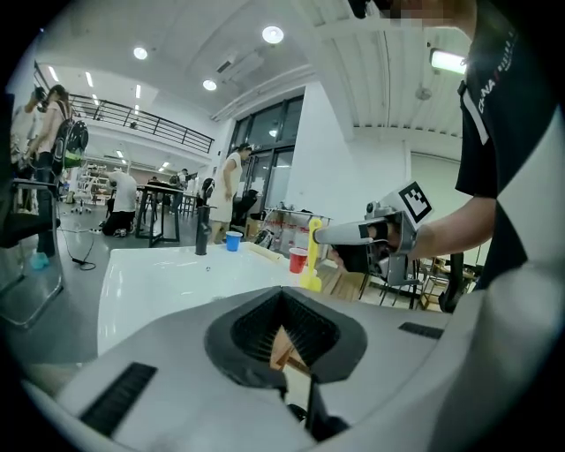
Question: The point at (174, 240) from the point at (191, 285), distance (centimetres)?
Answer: ~189.8 cm

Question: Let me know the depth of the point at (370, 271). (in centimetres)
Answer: Close to 19.9 cm.

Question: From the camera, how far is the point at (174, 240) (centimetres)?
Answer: About 164.9 cm from the camera.

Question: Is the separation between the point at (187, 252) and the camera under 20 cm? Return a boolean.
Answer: false

